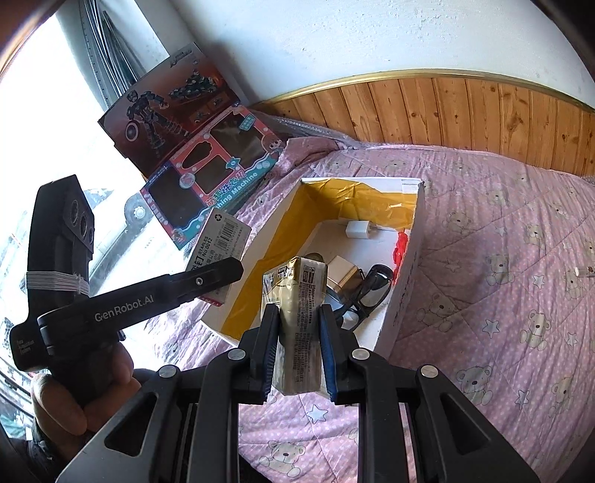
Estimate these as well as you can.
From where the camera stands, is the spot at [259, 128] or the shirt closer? Not in frame
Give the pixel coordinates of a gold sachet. [298, 297]
